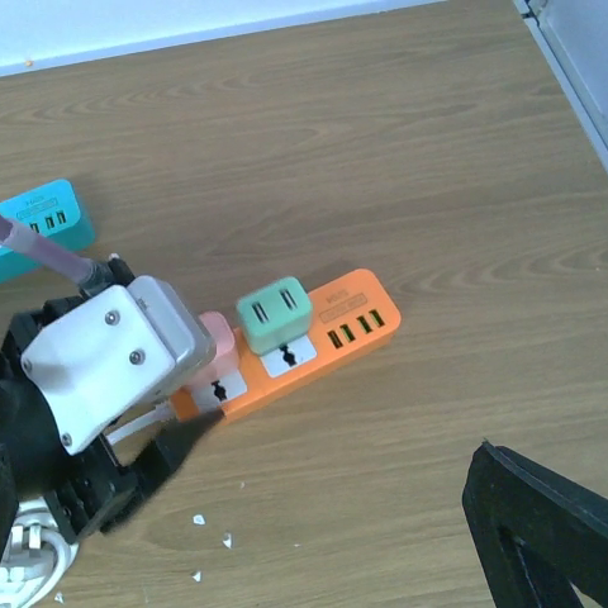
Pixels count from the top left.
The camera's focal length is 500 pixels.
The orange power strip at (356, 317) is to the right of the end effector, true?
yes
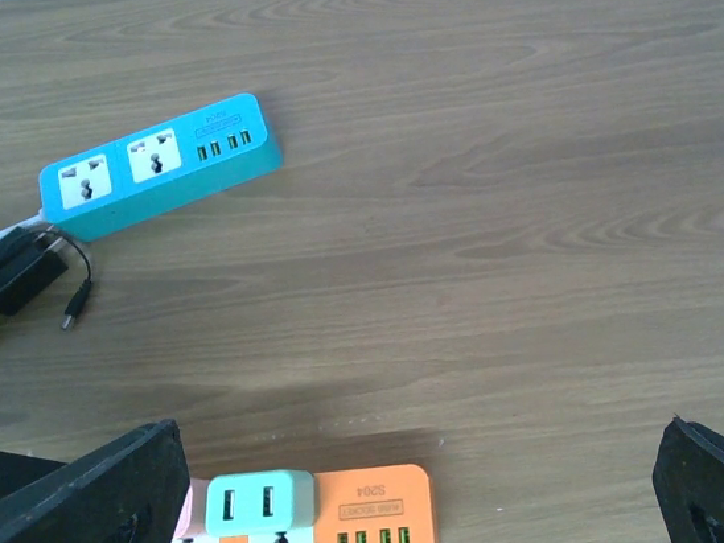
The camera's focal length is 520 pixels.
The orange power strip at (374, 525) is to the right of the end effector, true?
no
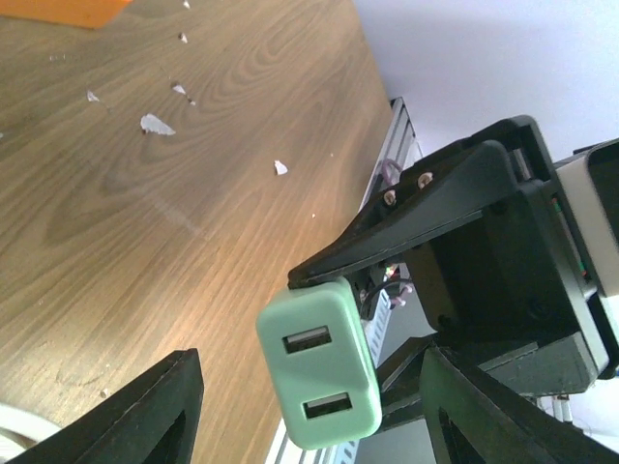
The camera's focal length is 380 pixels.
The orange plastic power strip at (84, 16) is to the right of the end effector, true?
no
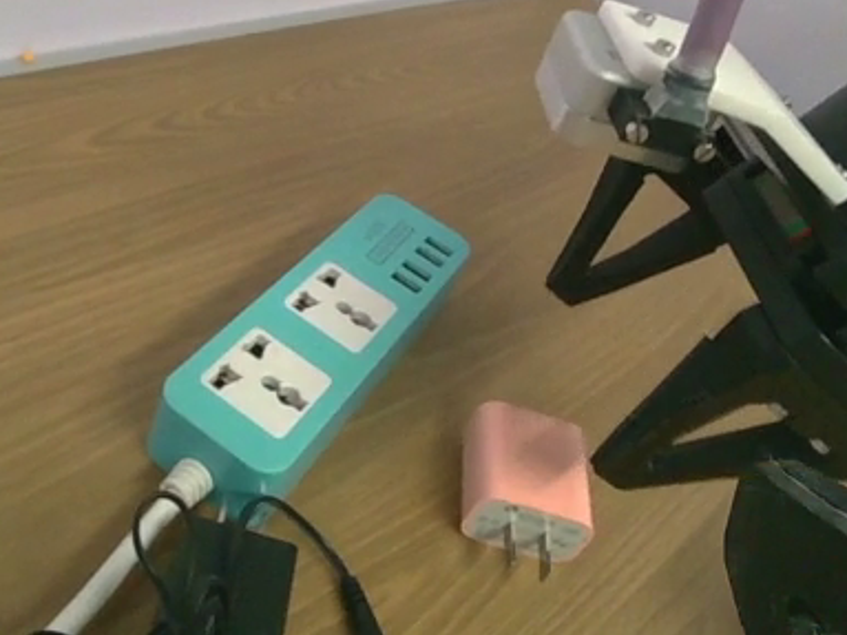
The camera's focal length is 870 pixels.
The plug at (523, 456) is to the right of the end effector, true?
yes
